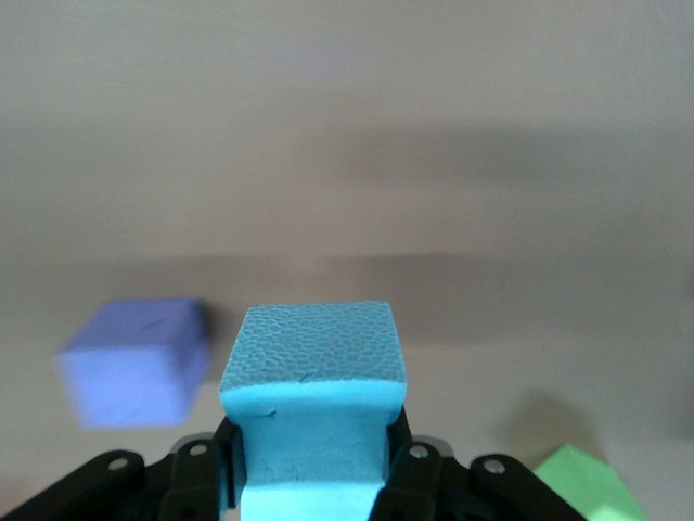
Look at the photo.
Between the spot at (138, 143) and the block at (316, 352), which is at greater depth? Reply in plain English.
Of the spot at (138, 143) and the block at (316, 352), the more distant from the viewpoint is the spot at (138, 143).
Report the depth value at the spot at (471, 331). Roughly is fine. Reply in plain English.
The distance from the camera to the spot at (471, 331) is 321 millimeters.
Is the spot at (536, 341) farther from the camera than the spot at (208, 103)? (yes/no)
Yes
is the spot at (227, 60) closer than 110 millimeters to the camera
(yes/no)
No
Is the spot at (303, 48) out past 600 millimeters from the camera? (yes/no)
No
What is the depth value of the spot at (167, 339)? Roughly is fine. Reply in plain English.
The spot at (167, 339) sits 252 millimeters from the camera.
